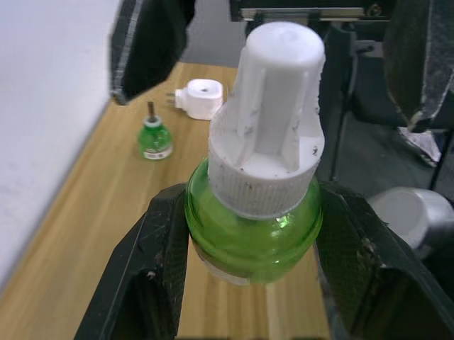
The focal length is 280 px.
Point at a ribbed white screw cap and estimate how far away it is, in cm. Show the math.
Pixel: (267, 139)
Opposite edges: (265, 218), (267, 24)
Span in the image = √((267 − 265)² + (218 − 24)²) = 194 px
True span ≈ 4.3 cm
Distance = focal length × true span ÷ span in the image = 280 × 4.3 ÷ 194 = 6.2 cm
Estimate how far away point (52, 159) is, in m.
0.30
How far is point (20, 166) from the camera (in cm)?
25.9
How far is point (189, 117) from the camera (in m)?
0.45
